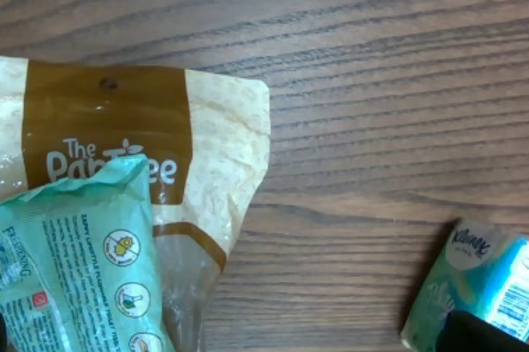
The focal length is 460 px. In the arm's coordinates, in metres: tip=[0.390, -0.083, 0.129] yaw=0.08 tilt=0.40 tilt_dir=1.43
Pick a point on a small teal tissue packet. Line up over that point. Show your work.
Small teal tissue packet: pixel (496, 278)
Going straight down, the gripper lands at: (191, 231)
Offset right in the picture ≈ 0.131 m
Offset up in the picture ≈ -0.019 m
Picture right, in the arm's axes = (cos(yaw), sin(yaw)) = (cos(0.08), sin(0.08)) = (0.997, 0.080)
Picture up, in the arm's axes = (-sin(yaw), cos(yaw)) = (-0.080, 0.997)
Move = offset right * picture right + offset up * picture up = 0.131 * (0.997, 0.080) + (-0.019) * (-0.080, 0.997) = (0.132, -0.008) m
Goal = tip + move = (0.390, -0.083) + (0.132, -0.008) = (0.522, -0.091) m
Distance to move = sqrt(0.132^2 + (-0.008)^2) = 0.132 m
Lined up to begin with (within 0.02 m)? 0.132 >= 0.02, so no
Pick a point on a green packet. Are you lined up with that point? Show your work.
Green packet: pixel (62, 247)
Going straight down, the gripper lands at: (191, 231)
Offset right in the picture ≈ -0.047 m
Offset up in the picture ≈ 0.001 m
Picture right, in the arm's axes = (cos(yaw), sin(yaw)) = (cos(0.08), sin(0.08)) = (0.997, 0.080)
Picture up, in the arm's axes = (-sin(yaw), cos(yaw)) = (-0.080, 0.997)
Move = offset right * picture right + offset up * picture up = -0.047 * (0.997, 0.080) + 0.001 * (-0.080, 0.997) = (-0.047, -0.003) m
Goal = tip + move = (0.390, -0.083) + (-0.047, -0.003) = (0.343, -0.086) m
Distance to move = sqrt((-0.047)^2 + (-0.003)^2) = 0.047 m
Lined up (within 0.02 m)? 0.047 >= 0.02, so no
